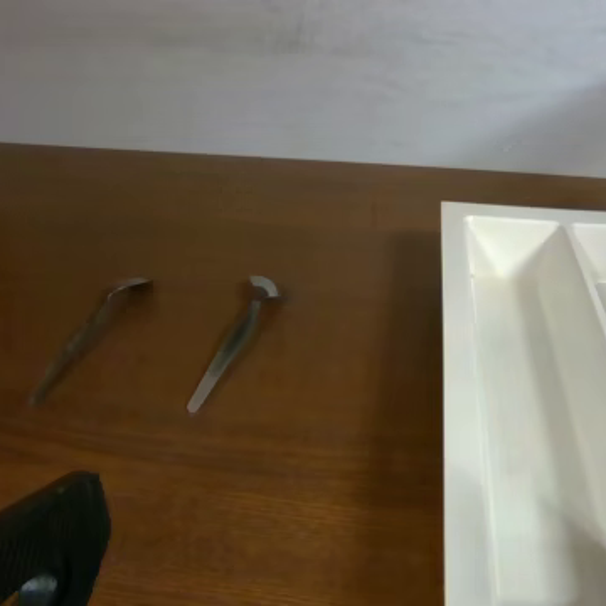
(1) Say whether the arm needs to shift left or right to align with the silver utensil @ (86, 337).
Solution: left
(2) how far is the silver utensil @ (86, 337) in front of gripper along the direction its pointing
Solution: 25.1 cm
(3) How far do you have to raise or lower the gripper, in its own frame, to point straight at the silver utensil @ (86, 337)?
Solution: down 11.1 cm
